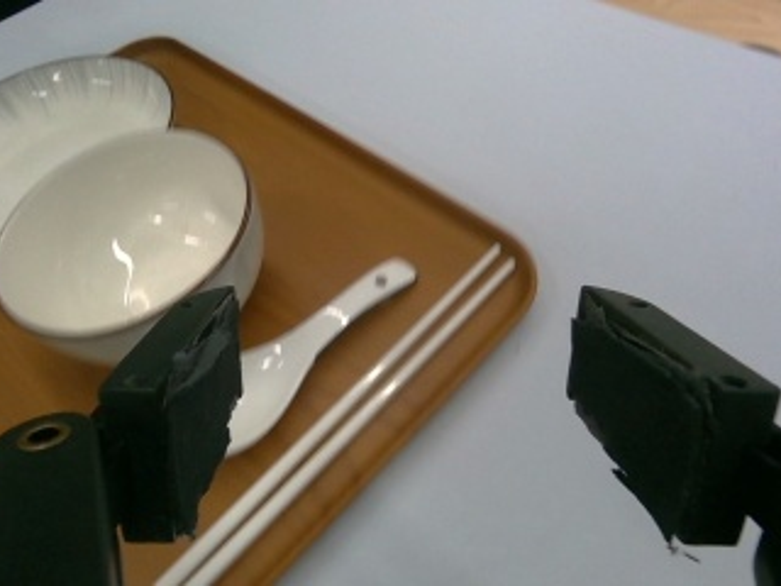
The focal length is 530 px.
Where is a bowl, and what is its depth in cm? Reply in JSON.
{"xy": [133, 230], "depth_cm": 26.1}
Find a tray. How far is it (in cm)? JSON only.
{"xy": [352, 213], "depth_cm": 29.8}
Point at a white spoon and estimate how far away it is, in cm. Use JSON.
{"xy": [277, 362], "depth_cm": 23.8}
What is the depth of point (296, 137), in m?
0.341
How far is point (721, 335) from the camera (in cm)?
23.2
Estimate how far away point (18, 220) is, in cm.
23.6
